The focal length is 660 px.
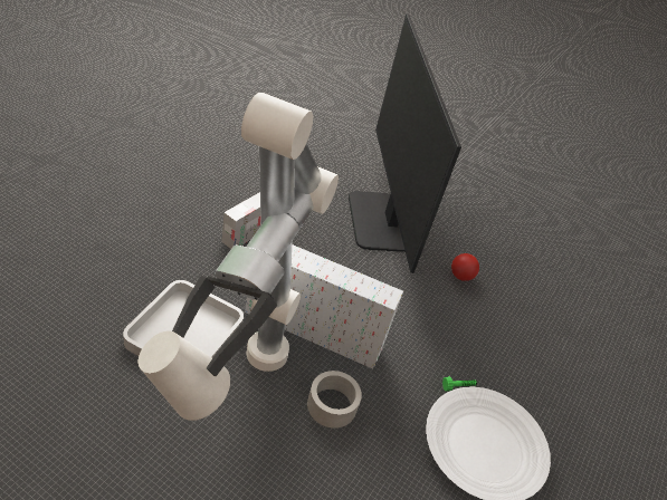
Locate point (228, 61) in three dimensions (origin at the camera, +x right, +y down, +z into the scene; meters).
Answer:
(-0.346, -0.620, 2.157)

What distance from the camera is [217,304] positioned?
139.1cm

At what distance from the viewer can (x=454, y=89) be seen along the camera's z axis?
2292 mm

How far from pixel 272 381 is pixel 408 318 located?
0.360m

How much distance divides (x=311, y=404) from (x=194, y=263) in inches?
17.66

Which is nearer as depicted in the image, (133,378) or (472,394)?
(133,378)

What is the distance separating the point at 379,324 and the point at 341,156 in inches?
29.21

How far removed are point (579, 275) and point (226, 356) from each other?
1148mm

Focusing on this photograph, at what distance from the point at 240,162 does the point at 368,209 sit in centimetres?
37.3

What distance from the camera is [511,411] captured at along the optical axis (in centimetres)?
132.8

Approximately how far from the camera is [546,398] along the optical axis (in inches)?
54.61

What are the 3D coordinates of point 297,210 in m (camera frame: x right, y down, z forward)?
(-0.053, -0.058, 0.963)

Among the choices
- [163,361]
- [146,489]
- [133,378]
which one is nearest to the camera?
[163,361]

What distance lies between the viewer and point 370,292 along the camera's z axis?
1.254 m

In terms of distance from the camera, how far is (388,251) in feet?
5.350

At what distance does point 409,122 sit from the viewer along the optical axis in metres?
1.521

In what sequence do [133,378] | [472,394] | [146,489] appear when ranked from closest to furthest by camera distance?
[146,489]
[133,378]
[472,394]

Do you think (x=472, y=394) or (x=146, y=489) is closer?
(x=146, y=489)

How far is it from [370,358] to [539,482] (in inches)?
15.42

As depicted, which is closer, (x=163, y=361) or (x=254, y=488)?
(x=163, y=361)

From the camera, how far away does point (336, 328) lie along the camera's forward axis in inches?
52.28

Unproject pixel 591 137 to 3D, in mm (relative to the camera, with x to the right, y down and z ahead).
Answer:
(873, -380, 2219)

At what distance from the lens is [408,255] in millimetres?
1468
